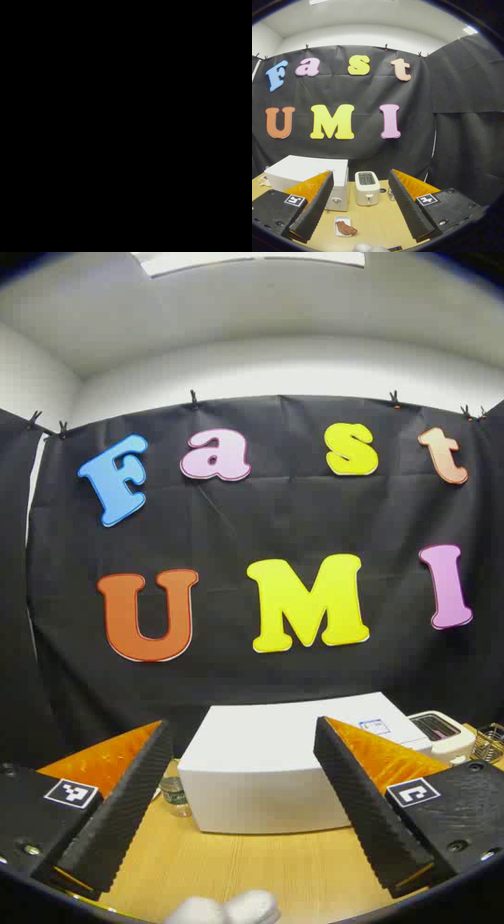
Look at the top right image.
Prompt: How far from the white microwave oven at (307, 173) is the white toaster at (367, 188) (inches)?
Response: 11.9 in

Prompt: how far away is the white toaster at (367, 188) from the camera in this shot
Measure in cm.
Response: 47.9 cm

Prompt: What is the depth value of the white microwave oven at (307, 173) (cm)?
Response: 40.3 cm

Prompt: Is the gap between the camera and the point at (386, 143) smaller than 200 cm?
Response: Yes

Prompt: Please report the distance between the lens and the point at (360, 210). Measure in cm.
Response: 44.5 cm

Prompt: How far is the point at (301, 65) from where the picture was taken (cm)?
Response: 71.2 cm

